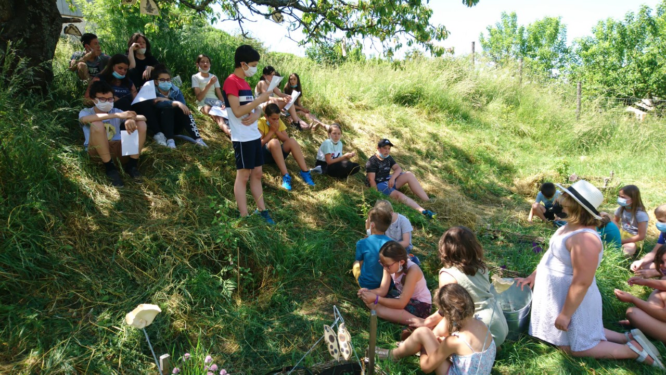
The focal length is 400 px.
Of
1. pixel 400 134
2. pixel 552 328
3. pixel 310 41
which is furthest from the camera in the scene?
pixel 400 134

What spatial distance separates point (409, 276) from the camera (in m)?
3.15

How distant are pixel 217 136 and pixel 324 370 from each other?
4.18 m

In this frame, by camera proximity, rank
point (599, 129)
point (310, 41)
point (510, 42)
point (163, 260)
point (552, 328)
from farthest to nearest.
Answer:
point (510, 42)
point (599, 129)
point (310, 41)
point (163, 260)
point (552, 328)

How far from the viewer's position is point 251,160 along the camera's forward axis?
4.07 meters

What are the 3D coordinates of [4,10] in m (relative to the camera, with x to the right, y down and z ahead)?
(-3.46, -1.87, 4.19)

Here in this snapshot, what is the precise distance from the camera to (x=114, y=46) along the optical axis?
646cm

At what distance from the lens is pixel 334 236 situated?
4418 millimetres

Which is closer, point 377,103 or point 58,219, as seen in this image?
point 58,219

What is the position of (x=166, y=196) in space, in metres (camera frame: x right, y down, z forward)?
(-1.78, 0.10, 4.25)

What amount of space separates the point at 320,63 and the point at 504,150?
490 centimetres

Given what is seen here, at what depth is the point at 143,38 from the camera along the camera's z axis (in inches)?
214

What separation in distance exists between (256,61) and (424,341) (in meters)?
3.04

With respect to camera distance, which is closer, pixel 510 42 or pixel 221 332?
pixel 221 332

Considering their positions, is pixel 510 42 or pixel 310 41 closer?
pixel 310 41

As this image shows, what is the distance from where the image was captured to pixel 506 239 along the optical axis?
15.8ft

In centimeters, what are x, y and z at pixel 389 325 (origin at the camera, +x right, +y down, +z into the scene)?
(46, 112, 324)

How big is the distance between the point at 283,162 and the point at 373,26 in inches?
91.9

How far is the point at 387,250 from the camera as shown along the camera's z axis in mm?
3059

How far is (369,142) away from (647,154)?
6.95 metres

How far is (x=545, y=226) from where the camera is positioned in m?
5.49

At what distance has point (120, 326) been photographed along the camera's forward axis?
9.36ft

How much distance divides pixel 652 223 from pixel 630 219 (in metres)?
1.42
